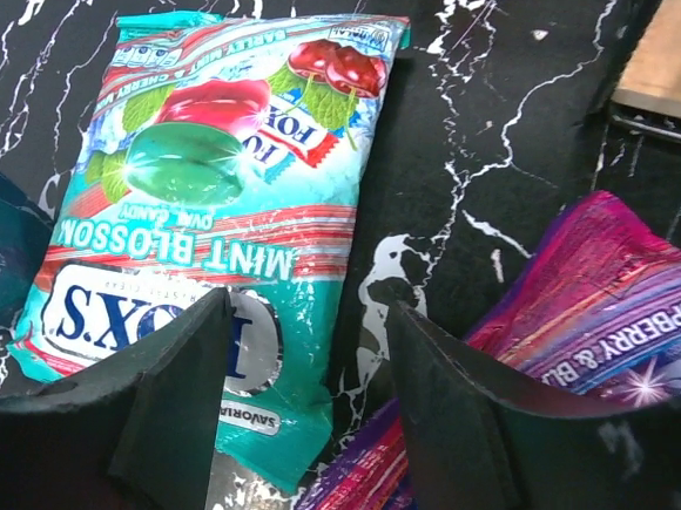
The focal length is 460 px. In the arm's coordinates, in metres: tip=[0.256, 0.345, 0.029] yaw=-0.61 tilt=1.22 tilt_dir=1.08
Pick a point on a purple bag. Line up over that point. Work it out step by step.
Purple bag: pixel (587, 318)
Spot straight below the gripper: (304, 312)
Error right in the picture ≈ 0.079 m
Error up in the picture ≈ -0.008 m
Picture right, in the arm's axes = (cos(yaw), sin(yaw)) = (cos(-0.61), sin(-0.61)) = (0.820, -0.573)
Picture up, in the arm's axes = (-sin(yaw), cos(yaw)) = (0.573, 0.820)
Move = error right × picture right + error up × picture up = 0.079 × (0.820, -0.573) + (-0.008) × (0.573, 0.820) = (0.060, -0.052) m
Goal = tip + move = (0.256, 0.345) + (0.060, -0.052) = (0.316, 0.293) m
Length of the move = √(0.060² + (-0.052)²) = 0.079 m
Lined up before moving (within 0.02 m)? 0.079 ≥ 0.02, so no
